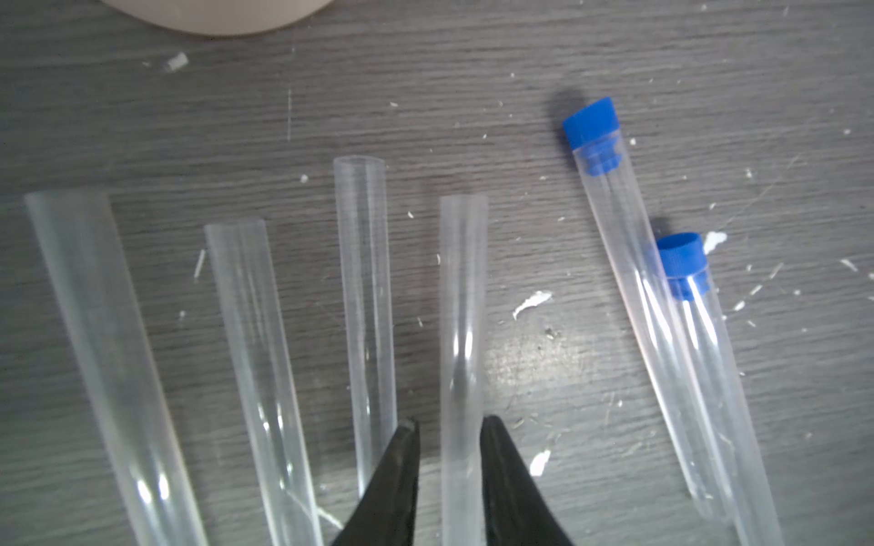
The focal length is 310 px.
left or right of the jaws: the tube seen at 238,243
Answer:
Easy: left.
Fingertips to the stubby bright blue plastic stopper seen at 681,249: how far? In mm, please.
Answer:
I estimate 99 millimeters.
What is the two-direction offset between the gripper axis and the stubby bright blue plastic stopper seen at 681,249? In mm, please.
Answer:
It's 82 millimeters right and 46 millimeters up.
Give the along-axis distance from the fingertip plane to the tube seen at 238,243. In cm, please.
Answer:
2.9 centimeters.
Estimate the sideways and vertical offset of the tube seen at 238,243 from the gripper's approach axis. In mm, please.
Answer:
Go 66 millimeters left and 49 millimeters up.
